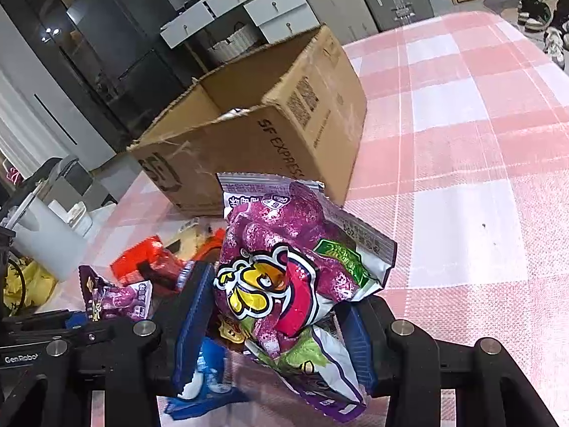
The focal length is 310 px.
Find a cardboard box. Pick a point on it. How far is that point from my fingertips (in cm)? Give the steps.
Where the fingertips would meet: pixel (274, 278), depth ≈ 12.9 cm
Cardboard box: pixel (298, 97), depth ≈ 21.7 cm
Forward = object depth - fingertip depth = 21.7 - 12.9 = 8.8 cm
Right of the fingertips ≈ 1.8 cm
Down from the fingertips ≈ -10.7 cm
Distance = √(forward² + right² + down²) = √(8.8² + 1.8² + (-10.7)²) = 14.0 cm
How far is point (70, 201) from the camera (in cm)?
135.7
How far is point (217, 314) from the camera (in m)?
0.102
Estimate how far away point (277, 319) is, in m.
0.093
